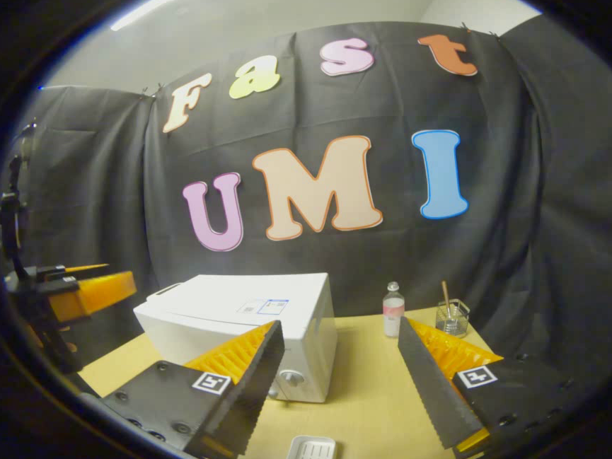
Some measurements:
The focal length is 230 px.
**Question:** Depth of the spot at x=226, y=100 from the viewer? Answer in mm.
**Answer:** Somewhere near 743 millimeters.

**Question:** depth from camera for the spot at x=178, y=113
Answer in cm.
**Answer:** Approximately 81.6 centimeters.

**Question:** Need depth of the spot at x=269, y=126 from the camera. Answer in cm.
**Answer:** 70.6 centimeters or so.

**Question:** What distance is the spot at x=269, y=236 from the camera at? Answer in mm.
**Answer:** Its depth is about 760 millimeters.

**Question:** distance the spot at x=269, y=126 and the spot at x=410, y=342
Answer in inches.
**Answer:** Just about 31.1 inches.

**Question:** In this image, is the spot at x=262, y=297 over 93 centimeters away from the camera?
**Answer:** No

